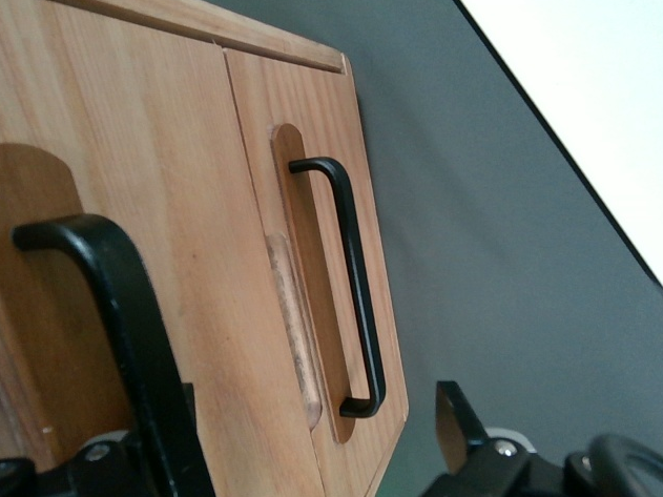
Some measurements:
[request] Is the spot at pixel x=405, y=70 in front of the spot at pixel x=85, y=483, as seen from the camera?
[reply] no
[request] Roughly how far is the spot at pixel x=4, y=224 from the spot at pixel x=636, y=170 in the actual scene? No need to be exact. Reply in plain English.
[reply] 34cm
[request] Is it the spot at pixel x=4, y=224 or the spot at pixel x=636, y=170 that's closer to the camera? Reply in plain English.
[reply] The spot at pixel x=4, y=224 is nearer.
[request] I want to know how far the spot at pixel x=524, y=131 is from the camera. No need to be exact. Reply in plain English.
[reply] Looks like 29cm.
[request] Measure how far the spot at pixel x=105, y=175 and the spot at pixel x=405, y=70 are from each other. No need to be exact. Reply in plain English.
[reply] That's roughly 25cm.
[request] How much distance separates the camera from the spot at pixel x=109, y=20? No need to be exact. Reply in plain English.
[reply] The camera is 14cm from the spot at pixel x=109, y=20.
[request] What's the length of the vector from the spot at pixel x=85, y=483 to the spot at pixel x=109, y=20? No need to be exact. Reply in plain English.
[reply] 15cm
